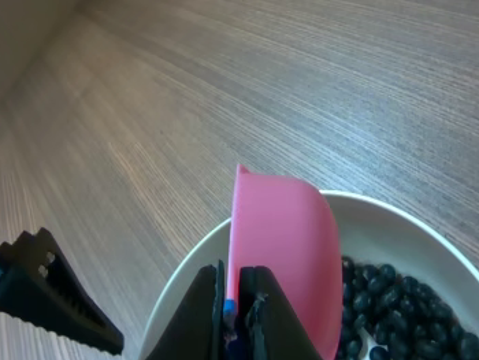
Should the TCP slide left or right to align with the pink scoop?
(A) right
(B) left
A
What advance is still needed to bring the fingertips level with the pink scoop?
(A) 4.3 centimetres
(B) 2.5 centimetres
B
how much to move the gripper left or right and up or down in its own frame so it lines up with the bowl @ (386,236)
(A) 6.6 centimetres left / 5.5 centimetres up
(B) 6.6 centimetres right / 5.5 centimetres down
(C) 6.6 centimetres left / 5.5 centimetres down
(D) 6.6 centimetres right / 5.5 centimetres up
B
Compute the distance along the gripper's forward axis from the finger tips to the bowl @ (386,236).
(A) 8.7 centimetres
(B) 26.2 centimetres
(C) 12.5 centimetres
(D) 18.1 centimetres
A
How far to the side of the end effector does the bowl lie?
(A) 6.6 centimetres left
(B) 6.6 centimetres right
B
